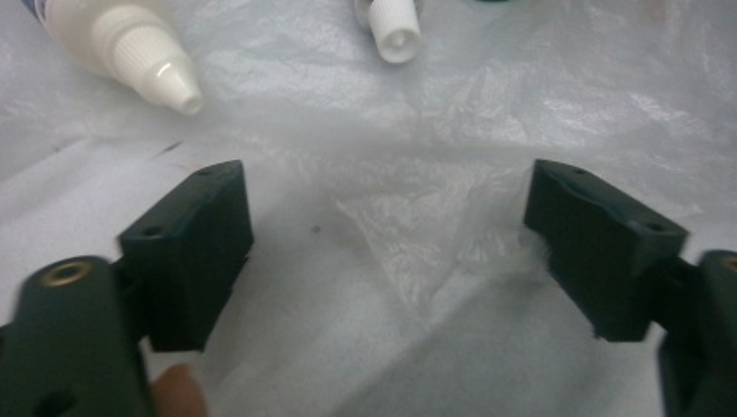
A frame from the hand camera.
[INFO] point (x=675, y=96) depth estimate: 12.3 cm
[INFO] farther-by point (x=438, y=108) vs point (x=197, y=318): 5.2 cm
[INFO] depth of point (x=348, y=304): 9.4 cm
[INFO] camera depth of point (x=560, y=228): 8.1 cm
[INFO] point (x=541, y=264) depth estimate: 9.9 cm
[INFO] point (x=404, y=393) camera depth: 8.6 cm
[INFO] line length point (x=675, y=96) to point (x=560, y=228): 8.4 cm
